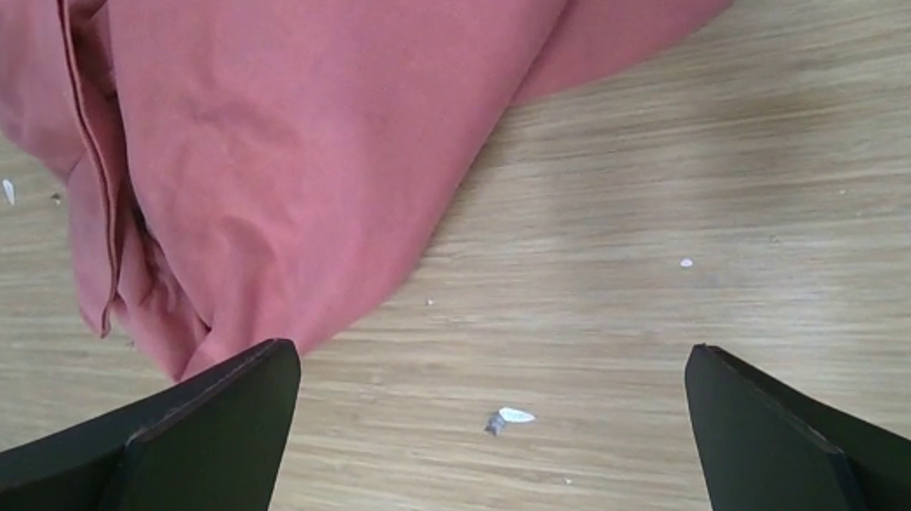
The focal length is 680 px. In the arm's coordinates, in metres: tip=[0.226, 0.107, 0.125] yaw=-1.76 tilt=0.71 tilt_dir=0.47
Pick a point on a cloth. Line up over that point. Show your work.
Cloth: pixel (259, 59)
Where the gripper would land: (637, 232)
Offset right in the image ≈ -0.140 m
Offset up in the image ≈ 0.058 m
Image right, in the arm's axes = (cos(yaw), sin(yaw)) = (cos(-1.76), sin(-1.76)) = (-0.188, -0.982)
Image up, in the arm's axes = (-sin(yaw), cos(yaw)) = (0.982, -0.188)
Move = offset right * image right + offset up * image up = -0.140 * (-0.188, -0.982) + 0.058 * (0.982, -0.188) = (0.083, 0.127) m
New position = tip + move = (0.226, 0.107) + (0.083, 0.127) = (0.309, 0.234) m
Distance to move = sqrt(0.083^2 + 0.127^2) = 0.152 m
Lined up already (within 0.02 m)? 0.152 >= 0.02, so no
